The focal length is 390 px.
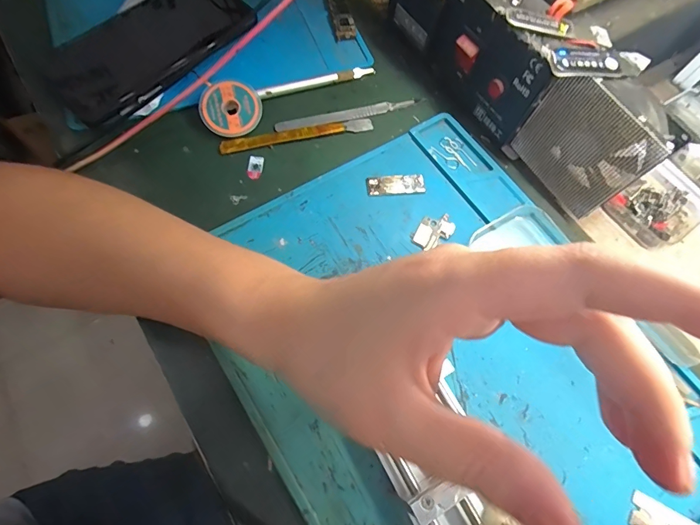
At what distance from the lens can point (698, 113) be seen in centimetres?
35.4

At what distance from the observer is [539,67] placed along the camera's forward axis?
24.8cm

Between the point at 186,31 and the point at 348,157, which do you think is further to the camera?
the point at 186,31

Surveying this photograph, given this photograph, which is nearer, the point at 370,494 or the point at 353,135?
the point at 370,494

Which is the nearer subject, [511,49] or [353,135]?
[511,49]

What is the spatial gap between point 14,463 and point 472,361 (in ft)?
3.382

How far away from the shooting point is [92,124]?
283 mm

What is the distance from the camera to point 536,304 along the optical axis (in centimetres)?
10.8

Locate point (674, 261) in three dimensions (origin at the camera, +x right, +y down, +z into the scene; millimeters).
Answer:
(245, -1, 295)

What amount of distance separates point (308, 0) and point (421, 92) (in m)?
0.134

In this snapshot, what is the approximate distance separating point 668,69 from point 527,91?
209 mm

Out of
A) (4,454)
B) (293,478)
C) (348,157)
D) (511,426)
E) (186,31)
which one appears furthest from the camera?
(4,454)

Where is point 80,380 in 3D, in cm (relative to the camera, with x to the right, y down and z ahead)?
(-59.2, 25.9, 86.0)

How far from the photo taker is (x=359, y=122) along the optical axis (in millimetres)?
314

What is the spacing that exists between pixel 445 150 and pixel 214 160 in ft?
0.581

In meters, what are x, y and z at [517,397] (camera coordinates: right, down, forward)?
(0.104, 0.084, 0.243)

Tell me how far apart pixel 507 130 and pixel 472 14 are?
0.273 ft

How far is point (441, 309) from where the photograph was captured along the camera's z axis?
4.67 inches

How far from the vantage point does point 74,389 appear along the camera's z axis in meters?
0.861

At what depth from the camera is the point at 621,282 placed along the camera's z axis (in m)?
0.100

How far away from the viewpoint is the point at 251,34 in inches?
9.83

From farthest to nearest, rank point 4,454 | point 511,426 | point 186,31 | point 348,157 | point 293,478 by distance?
point 4,454, point 186,31, point 348,157, point 511,426, point 293,478

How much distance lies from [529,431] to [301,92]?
290 mm
